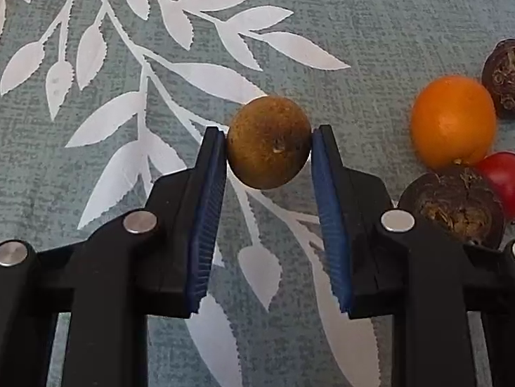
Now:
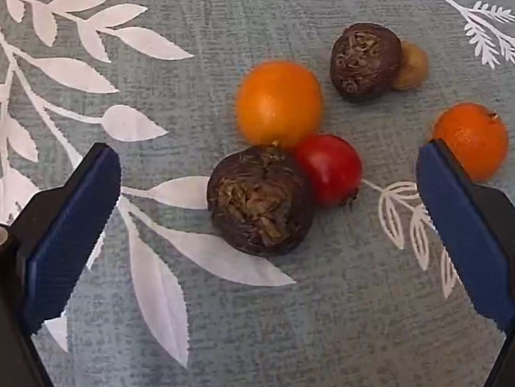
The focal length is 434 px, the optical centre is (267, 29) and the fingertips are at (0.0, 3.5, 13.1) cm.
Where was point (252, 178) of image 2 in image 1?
[455, 201]
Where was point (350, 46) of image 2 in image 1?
[509, 62]
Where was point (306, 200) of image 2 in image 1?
[501, 220]
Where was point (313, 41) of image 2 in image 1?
[459, 55]
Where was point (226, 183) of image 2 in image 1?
[427, 207]
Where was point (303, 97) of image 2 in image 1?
[483, 115]
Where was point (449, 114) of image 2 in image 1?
out of view
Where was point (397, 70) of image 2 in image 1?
out of view
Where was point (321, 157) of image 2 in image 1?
[503, 176]
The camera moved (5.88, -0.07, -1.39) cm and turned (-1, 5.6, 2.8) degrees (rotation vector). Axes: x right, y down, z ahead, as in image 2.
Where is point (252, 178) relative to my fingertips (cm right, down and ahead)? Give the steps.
Match in image 1: (455, 201)
Lens distortion: too large to triangulate
Depth by eye ≈ 14.8 cm
Right of the camera ≈ -0.5 cm
Down from the camera ≈ 5.3 cm
Offset = (right, down, depth) - fingertips = (-0.5, 5.3, 14.8) - (0.0, 3.5, 13.1) = (-0.5, 1.8, 1.7) cm
Between the fingers? no
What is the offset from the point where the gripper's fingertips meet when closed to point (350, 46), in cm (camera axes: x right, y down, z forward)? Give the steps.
Match in image 1: (509, 62)
Lens distortion: too large to triangulate
Depth by eye ≈ 21.0 cm
Right of the camera = (x - centre x) · depth / focal length = (350 - 267) · 21.0 / 434 = 4.0 cm
Down from the camera = (y - centre y) · depth / focal length = (46 - 29) · 21.0 / 434 = 0.8 cm
Offset = (right, down, depth) - fingertips = (4.0, 0.8, 21.0) - (0.0, 3.5, 13.1) = (4.0, -2.7, 7.9) cm
Between the fingers? no
